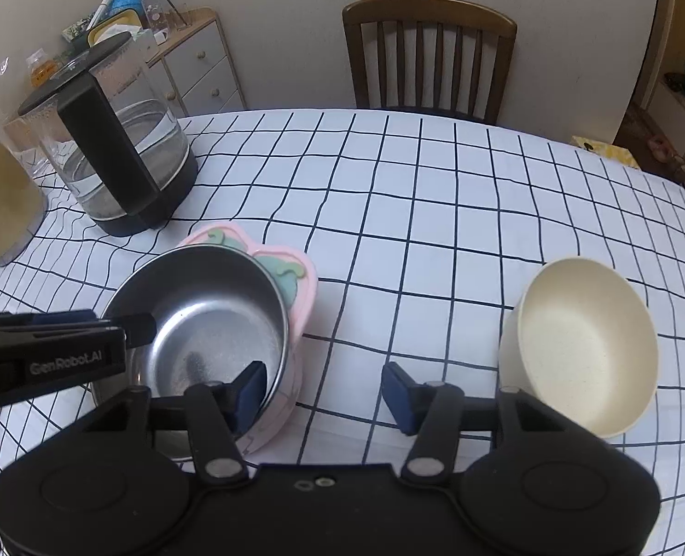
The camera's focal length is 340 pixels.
Query: Give the depth of the kettle seen at <117, 160> relative to the camera.
Options: 382 millimetres | 269 millimetres | 189 millimetres
Result: 189 millimetres
Query: Which of these is closer to the viewer: the chair seen at <430, 54> or the steel bowl seen at <213, 317>?
Options: the steel bowl | the chair
Result: the steel bowl
Query: How much distance separates the camera from the pink plate seen at <296, 275>?
Options: 178 millimetres | 116 millimetres | 272 millimetres
Result: 178 millimetres
Query: So is the cream bowl seen at <586, 344> further from the camera than 100 millimetres, would you say?
Options: No | Yes
Result: Yes
Query: Depth-wise, the spot at pixel <366, 412> or the spot at pixel <583, 117>: which comes first?
Options: the spot at pixel <366, 412> | the spot at pixel <583, 117>
Result: the spot at pixel <366, 412>
